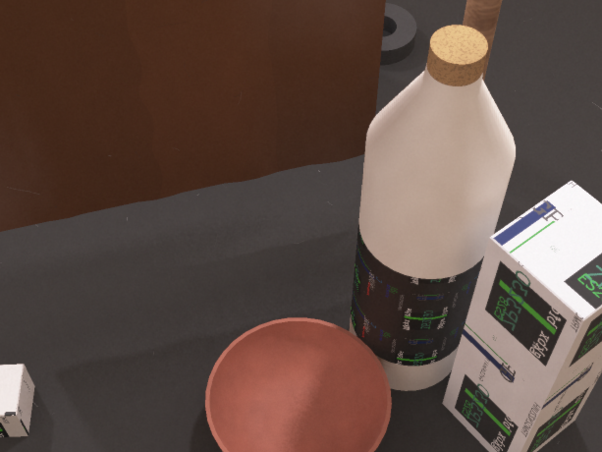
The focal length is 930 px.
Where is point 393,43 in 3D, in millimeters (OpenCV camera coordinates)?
(90, -178, 922)

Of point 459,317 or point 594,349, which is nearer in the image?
point 594,349

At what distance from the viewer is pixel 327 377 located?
0.713 meters

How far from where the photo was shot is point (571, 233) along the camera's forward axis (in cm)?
54.0

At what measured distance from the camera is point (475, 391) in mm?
654

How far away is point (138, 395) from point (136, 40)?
276 millimetres

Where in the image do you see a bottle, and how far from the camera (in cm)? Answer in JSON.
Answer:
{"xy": [428, 211], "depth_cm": 53.9}

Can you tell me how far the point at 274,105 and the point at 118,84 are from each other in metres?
0.117

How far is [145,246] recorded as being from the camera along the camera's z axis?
79.8cm

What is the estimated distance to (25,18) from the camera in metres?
0.559

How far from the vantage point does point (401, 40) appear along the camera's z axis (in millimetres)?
924

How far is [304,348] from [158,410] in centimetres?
12.1

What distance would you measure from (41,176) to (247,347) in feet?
0.646

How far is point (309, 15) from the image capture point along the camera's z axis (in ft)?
2.033

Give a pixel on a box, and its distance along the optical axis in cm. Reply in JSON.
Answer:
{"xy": [546, 321], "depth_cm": 53.6}

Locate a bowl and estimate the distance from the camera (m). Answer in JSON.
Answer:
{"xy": [298, 403], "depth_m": 0.705}

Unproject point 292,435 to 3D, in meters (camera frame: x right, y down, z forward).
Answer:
(-0.007, 0.156, 0.689)

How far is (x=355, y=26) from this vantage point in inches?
25.01
